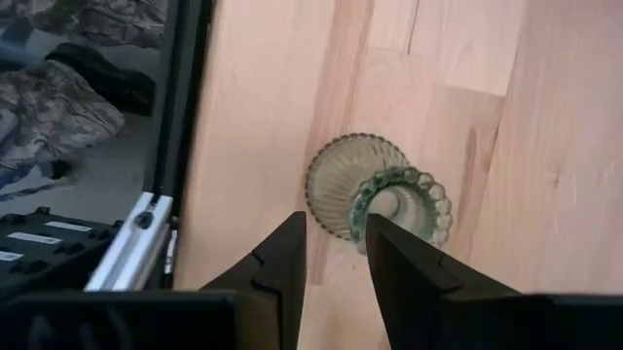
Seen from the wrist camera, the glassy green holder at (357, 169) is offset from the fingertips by 1.8 centimeters right.
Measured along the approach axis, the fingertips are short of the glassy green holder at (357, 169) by 8.4 centimeters.
